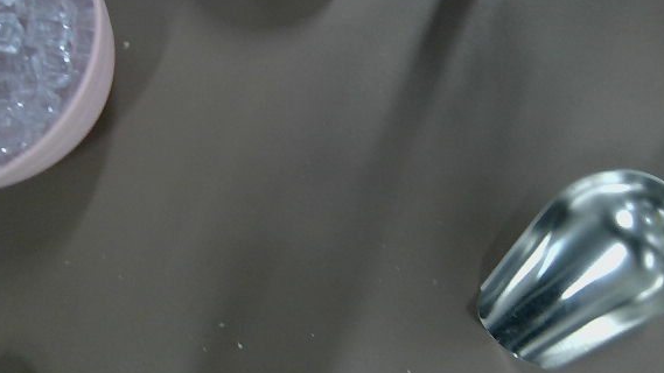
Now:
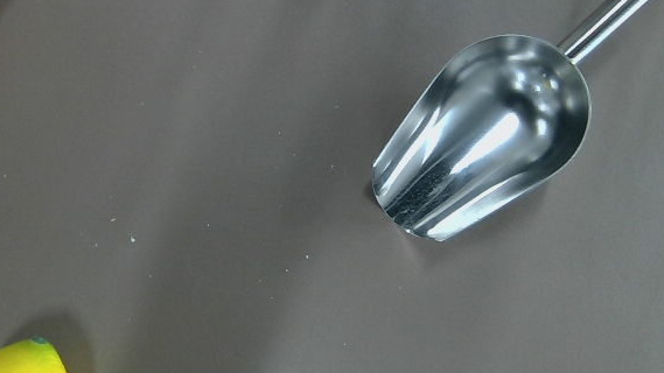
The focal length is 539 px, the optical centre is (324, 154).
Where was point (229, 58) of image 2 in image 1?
[336, 169]
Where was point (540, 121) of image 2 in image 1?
[648, 253]
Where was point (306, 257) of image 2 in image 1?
[408, 372]
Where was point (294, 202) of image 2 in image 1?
[397, 316]
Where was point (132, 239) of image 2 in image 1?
[239, 345]
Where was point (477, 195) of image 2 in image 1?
[585, 324]
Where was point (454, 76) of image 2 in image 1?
[566, 203]
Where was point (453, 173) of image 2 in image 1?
[560, 300]
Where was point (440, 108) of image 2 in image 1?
[551, 233]
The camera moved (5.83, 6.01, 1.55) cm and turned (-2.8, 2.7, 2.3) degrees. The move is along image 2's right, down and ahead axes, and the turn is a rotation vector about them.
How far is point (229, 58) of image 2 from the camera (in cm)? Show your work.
Same point in image 1: (336, 169)
Lens distortion: small
Corrected for the turn = (336, 169) rotated by (2.8, -2.7, -2.3) degrees = (311, 143)
Disparity in y = 143 − 58 = 85 px
Pixels from centre = 143 − 154 = -11 px
Depth = (focal length × move down − pixels from centre × move ahead) / disparity = (539 × 6.01 − (-11) × 1.55) / 85 = (3239.39 − (-17.05)) / 85 = 3256.44 / 85 = 38.3 cm
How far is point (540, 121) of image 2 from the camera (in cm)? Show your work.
Same point in image 1: (648, 253)
Lens distortion: small
Corrected for the turn = (648, 253) rotated by (2.8, -2.7, -2.3) degrees = (615, 212)
Disparity in y = 212 − 121 = 91 px
Pixels from centre = 212 − 154 = 58 px
Depth = (focal length × move down − pixels from centre × move ahead) / disparity = (539 × 6.01 − 58 × 1.55) / 91 = (3239.39 − 89.9) / 91 = 3149.49 / 91 = 34.6 cm
